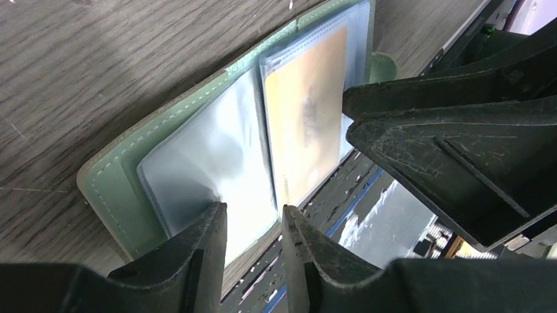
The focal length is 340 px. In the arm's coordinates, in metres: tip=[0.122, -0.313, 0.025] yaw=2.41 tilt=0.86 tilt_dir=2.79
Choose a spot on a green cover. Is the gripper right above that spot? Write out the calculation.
Green cover: pixel (108, 183)
Where the gripper would land: (236, 198)
Error right in the image ≈ -0.052 m
Error up in the image ≈ 0.037 m
Image right, in the arm's axes = (cos(yaw), sin(yaw)) = (cos(2.41), sin(2.41)) = (-0.744, 0.668)
Image up, in the arm's axes = (-sin(yaw), cos(yaw)) = (-0.668, -0.744)
Move = error right × image right + error up × image up = -0.052 × (-0.744, 0.668) + 0.037 × (-0.668, -0.744) = (0.014, -0.062) m
Target = tip + move = (0.122, -0.313) + (0.014, -0.062) = (0.136, -0.375) m
Distance to move = √(0.014² + (-0.062)²) = 0.064 m
Lined up (within 0.02 m)? 0.064 ≥ 0.02, so no
